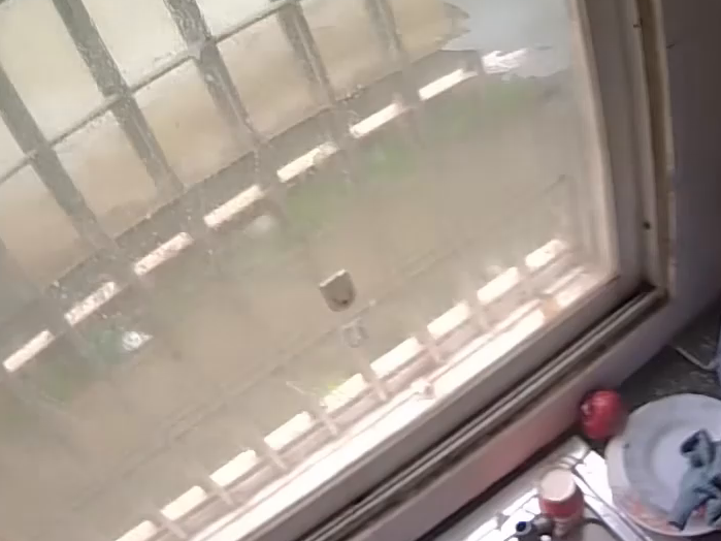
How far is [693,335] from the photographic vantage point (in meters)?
0.948

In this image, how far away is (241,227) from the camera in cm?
78.4

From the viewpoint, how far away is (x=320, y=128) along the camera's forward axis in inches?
30.18

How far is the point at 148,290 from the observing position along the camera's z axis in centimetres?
76.9

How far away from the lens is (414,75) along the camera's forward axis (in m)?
0.764

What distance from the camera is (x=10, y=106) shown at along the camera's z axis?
574 mm

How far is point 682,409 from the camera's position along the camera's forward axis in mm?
835

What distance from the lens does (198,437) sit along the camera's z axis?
0.900 meters
